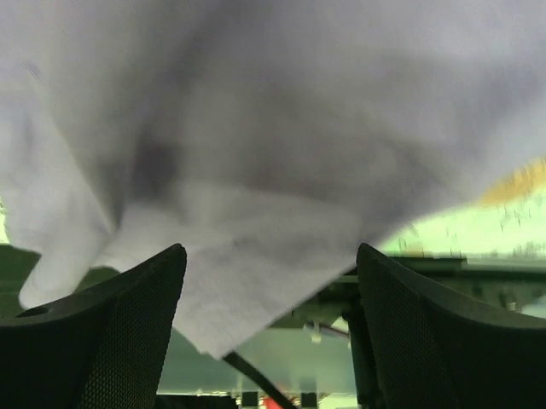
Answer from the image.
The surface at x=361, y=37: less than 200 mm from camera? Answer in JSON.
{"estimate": true}
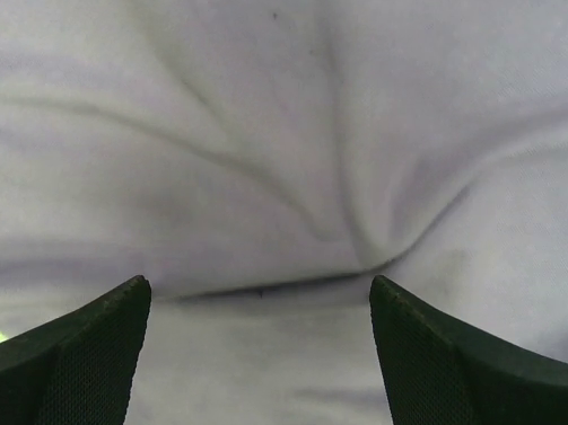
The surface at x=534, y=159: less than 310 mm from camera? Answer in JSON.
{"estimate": true}
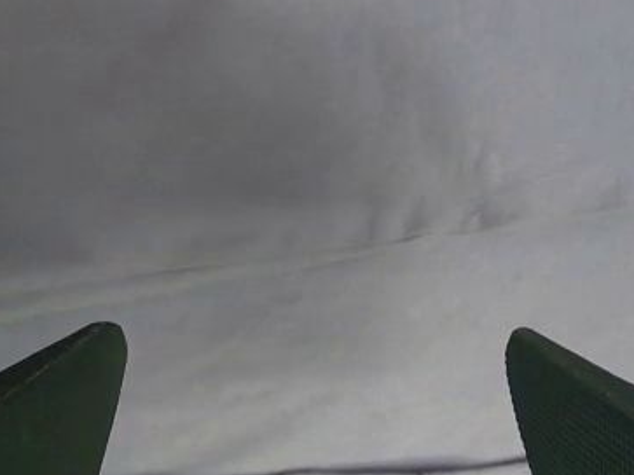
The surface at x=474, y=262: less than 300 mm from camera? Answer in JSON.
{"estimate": true}
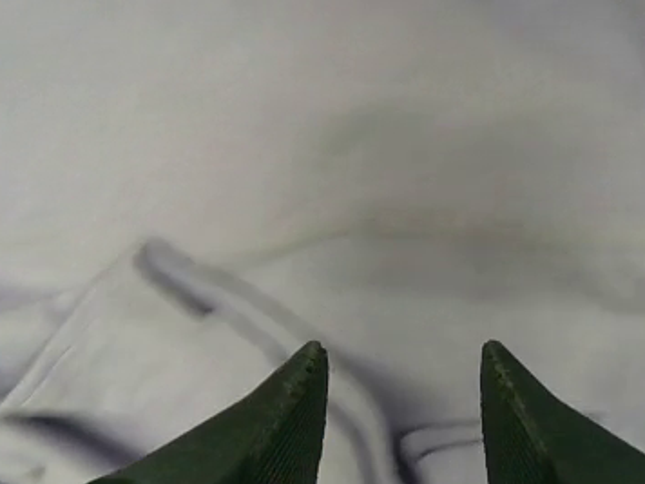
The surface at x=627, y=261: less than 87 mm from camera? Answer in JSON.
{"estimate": false}
